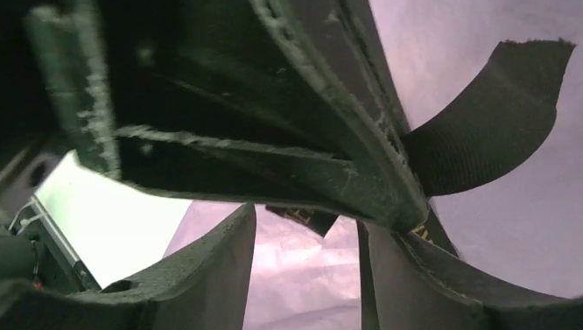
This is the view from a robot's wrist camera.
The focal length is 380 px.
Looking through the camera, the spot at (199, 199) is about 10 cm away.
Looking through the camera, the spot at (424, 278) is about 8 cm away.
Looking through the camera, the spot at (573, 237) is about 15 cm away.
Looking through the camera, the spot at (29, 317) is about 4 cm away.
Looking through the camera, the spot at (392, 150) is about 9 cm away.
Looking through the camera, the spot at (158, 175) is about 9 cm away.
